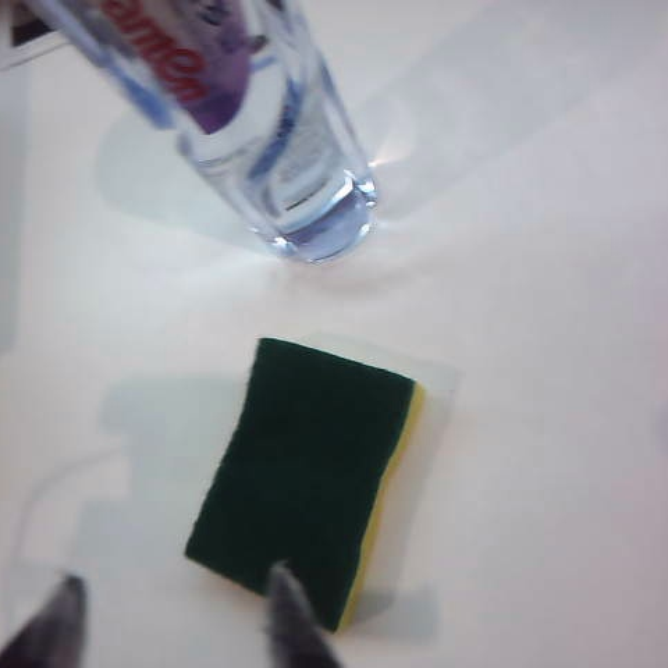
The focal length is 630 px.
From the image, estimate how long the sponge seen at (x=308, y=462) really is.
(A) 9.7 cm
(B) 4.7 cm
(A) 9.7 cm
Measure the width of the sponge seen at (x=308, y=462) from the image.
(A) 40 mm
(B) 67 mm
(B) 67 mm
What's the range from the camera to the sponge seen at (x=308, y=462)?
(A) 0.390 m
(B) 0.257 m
(B) 0.257 m
